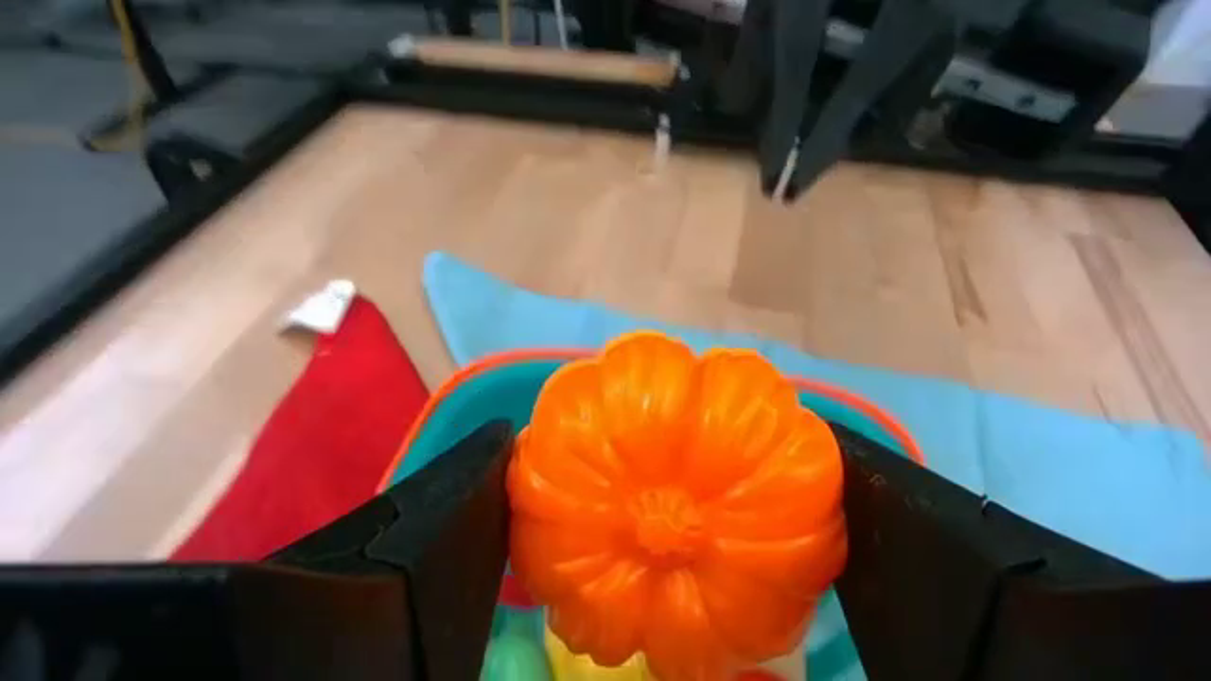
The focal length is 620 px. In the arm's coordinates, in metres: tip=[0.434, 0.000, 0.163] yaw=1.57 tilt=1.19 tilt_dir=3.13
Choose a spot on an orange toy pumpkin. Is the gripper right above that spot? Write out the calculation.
Orange toy pumpkin: at (678, 540)
Going straight down, the gripper lands at: (667, 455)
Error right in the image ≈ -0.001 m
Error up in the image ≈ -0.025 m
Image right, in the arm's axes = (cos(yaw), sin(yaw)) = (cos(1.57), sin(1.57)) = (0.001, 1.000)
Image up, in the arm's axes = (-sin(yaw), cos(yaw)) = (-1.000, 0.001)
Move = error right × image right + error up × image up = -0.001 × (0.001, 1.000) + (-0.025) × (-1.000, 0.001) = (0.025, -0.001) m
New position = tip + move = (0.434, 0.000) + (0.025, -0.001) = (0.459, -0.001) m
Length of the move = √(0.025² + (-0.001)²) = 0.025 m
Lined up (within 0.02 m)? 0.025 ≥ 0.02, so no
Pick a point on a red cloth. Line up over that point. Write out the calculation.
Red cloth: at (322, 454)
Going straight down, the gripper lands at: (667, 455)
Error right in the image ≈ -0.151 m
Error up in the image ≈ 0.122 m
Image right, in the arm's axes = (cos(yaw), sin(yaw)) = (cos(1.57), sin(1.57)) = (0.001, 1.000)
Image up, in the arm's axes = (-sin(yaw), cos(yaw)) = (-1.000, 0.001)
Move = error right × image right + error up × image up = -0.151 × (0.001, 1.000) + 0.122 × (-1.000, 0.001) = (-0.122, -0.151) m
New position = tip + move = (0.434, 0.000) + (-0.122, -0.151) = (0.312, -0.151) m
Length of the move = √((-0.122)² + (-0.151)²) = 0.194 m
Lined up before the move (within 0.02 m)? 0.194 ≥ 0.02, so no
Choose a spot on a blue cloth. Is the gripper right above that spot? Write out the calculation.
Blue cloth: at (1104, 479)
Going straight down, the gripper lands at: (667, 455)
Error right in the image ≈ 0.235 m
Error up in the image ≈ 0.110 m (measured in the arm's xy plane; from this camera angle, the point appears below the landing spot)
Image right, in the arm's axes = (cos(yaw), sin(yaw)) = (cos(1.57), sin(1.57)) = (0.001, 1.000)
Image up, in the arm's axes = (-sin(yaw), cos(yaw)) = (-1.000, 0.001)
Move = error right × image right + error up × image up = 0.235 × (0.001, 1.000) + 0.110 × (-1.000, 0.001) = (-0.110, 0.235) m
New position = tip + move = (0.434, 0.000) + (-0.110, 0.235) = (0.324, 0.235) m
Length of the move = √((-0.110)² + 0.235²) = 0.259 m
Lined up (within 0.02 m)? 0.259 ≥ 0.02, so no
